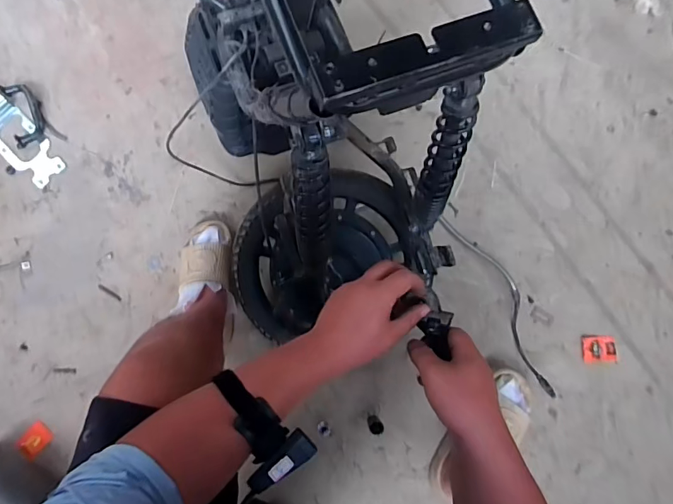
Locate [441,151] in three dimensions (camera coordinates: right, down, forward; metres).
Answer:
(0.135, -0.132, 0.607)

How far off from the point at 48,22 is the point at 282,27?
1.01 meters

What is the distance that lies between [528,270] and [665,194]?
36.0cm

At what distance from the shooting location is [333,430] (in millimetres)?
937

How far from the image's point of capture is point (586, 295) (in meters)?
1.03

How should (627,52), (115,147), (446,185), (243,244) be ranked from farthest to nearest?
(627,52) > (115,147) > (243,244) > (446,185)

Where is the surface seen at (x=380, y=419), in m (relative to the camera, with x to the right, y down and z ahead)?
(0.087, 0.344, 0.937)

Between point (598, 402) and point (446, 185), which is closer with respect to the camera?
point (446, 185)

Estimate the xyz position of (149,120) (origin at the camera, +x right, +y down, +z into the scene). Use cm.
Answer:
(-44.3, -31.3, 103.2)

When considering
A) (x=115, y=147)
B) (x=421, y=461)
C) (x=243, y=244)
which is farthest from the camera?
(x=115, y=147)

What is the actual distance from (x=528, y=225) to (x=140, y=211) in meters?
0.87

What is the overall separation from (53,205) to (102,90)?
301mm

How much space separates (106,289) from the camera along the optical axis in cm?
95.4

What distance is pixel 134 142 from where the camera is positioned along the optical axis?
3.350 ft

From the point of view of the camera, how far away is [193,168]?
3.307 feet

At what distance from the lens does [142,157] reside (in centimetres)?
101.6

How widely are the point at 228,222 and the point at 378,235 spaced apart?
14.16 inches

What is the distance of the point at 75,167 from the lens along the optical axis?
1.00 meters

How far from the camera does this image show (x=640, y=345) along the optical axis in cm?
101.6

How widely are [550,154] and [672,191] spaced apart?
0.28 m

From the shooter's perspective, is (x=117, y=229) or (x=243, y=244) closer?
(x=243, y=244)

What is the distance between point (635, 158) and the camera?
1.09m
